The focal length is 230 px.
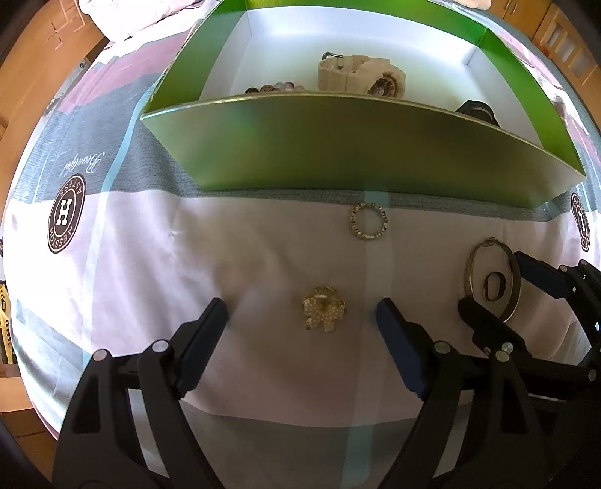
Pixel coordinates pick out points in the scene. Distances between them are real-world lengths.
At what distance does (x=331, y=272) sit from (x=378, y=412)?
90 mm

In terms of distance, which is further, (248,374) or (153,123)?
(248,374)

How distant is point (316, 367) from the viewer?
0.357ft

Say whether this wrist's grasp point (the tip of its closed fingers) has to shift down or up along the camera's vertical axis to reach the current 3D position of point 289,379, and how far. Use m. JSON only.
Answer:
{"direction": "down", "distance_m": 0.040}

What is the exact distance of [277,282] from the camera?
0.120 m

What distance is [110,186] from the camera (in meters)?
0.137

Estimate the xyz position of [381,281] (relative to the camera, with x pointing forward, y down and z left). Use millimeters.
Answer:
(119, 23, -44)

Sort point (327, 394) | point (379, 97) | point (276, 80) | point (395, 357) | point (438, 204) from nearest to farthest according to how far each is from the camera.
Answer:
point (379, 97), point (395, 357), point (327, 394), point (438, 204), point (276, 80)

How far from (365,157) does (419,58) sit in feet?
0.659

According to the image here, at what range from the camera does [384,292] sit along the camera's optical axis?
0.386 ft

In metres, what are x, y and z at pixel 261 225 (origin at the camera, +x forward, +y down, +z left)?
(0.127, -0.008, 0.022)

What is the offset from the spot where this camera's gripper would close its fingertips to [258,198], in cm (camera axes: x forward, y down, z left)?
(0.0, -5.9, 2.4)

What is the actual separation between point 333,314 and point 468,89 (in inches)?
10.31

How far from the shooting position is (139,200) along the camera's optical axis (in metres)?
0.132

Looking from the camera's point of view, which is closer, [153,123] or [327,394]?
[153,123]

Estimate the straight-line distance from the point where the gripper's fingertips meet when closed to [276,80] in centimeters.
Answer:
16.6

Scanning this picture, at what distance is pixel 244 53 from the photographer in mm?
166

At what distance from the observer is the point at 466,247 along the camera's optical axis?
122 millimetres

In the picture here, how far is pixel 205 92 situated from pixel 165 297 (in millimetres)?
127

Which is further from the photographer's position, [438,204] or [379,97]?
[438,204]

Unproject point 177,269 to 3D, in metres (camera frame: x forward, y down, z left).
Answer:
(0.121, 0.018, 0.071)

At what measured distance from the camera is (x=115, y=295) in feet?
0.386

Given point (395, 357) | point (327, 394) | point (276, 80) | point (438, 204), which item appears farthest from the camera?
point (276, 80)

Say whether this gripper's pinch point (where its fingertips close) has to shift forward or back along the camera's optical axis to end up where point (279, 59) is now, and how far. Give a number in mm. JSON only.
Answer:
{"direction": "forward", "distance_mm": 32}

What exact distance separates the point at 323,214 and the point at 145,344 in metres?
0.138

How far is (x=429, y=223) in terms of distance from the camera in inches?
4.95

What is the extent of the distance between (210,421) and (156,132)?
0.508 feet
